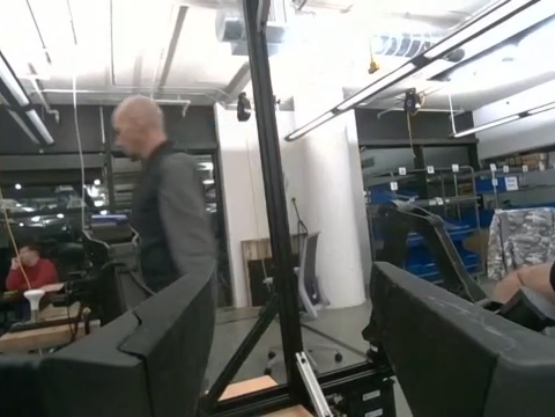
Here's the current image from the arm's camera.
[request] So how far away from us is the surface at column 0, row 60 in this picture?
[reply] Roughly 2.27 meters
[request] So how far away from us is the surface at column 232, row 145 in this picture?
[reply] Roughly 5.09 meters
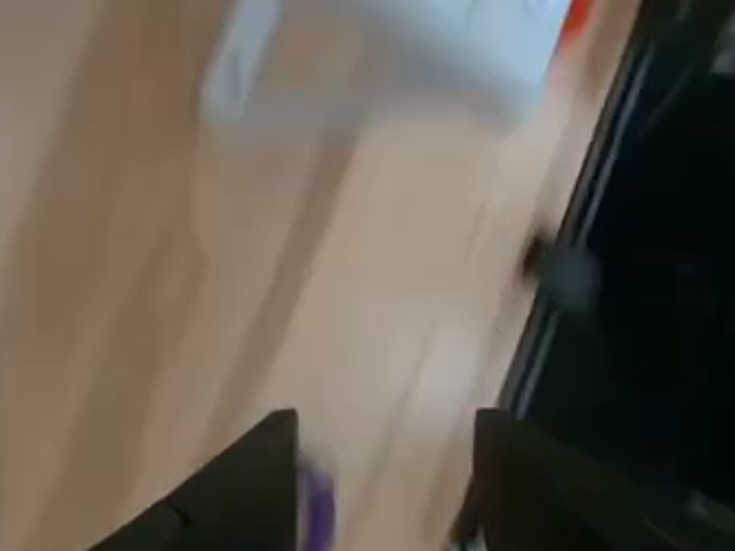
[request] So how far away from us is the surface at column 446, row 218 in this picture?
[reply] Roughly 0.32 meters
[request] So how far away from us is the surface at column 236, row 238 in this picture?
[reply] Roughly 0.26 meters
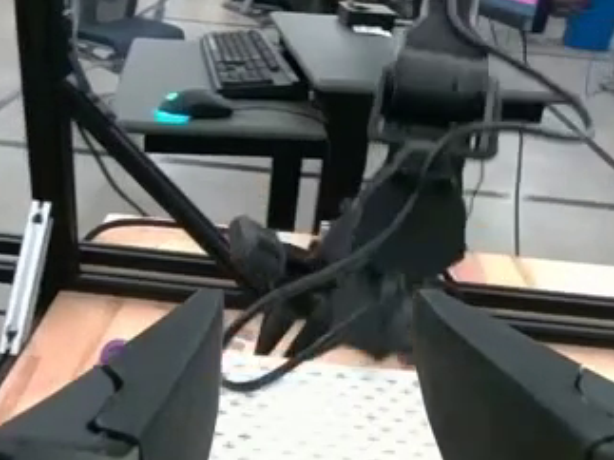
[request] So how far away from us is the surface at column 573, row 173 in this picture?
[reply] Roughly 3.67 meters
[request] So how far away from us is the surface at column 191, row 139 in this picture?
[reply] Roughly 0.99 meters
